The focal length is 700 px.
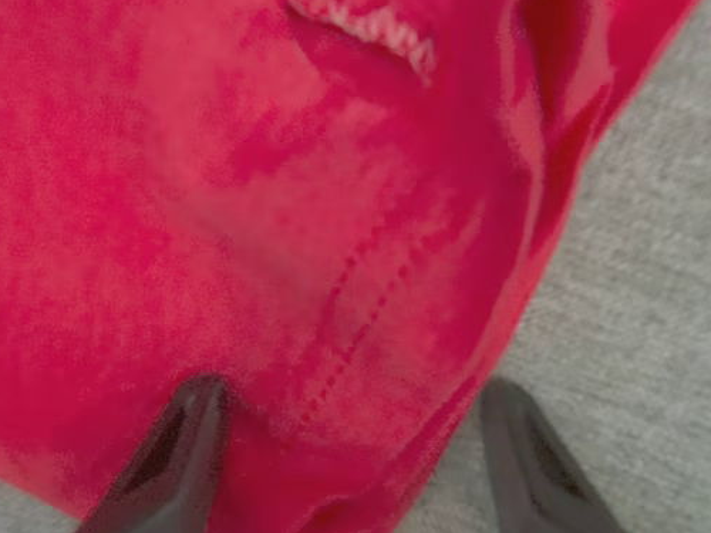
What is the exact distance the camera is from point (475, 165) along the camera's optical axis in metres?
0.08

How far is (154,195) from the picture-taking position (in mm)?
89

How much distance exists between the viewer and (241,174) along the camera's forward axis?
8.6cm

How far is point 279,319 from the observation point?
89mm

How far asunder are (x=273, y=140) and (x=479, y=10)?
27 mm

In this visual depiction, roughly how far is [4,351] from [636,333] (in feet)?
0.27

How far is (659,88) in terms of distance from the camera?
0.08 metres

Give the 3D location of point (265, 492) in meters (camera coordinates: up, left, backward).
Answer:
(-0.030, 0.012, -0.091)

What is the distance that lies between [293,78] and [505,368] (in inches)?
1.72

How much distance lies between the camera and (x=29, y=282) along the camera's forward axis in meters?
0.09

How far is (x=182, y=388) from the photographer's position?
8.9cm

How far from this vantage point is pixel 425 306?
0.277ft

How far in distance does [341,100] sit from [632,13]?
33 millimetres

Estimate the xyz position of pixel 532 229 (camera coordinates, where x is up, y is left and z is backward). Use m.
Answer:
(0.004, -0.020, -0.082)

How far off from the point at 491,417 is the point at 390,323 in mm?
17

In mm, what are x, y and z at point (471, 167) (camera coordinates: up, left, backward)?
(11, -13, -82)

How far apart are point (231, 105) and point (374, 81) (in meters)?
0.02

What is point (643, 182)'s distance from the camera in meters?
0.08
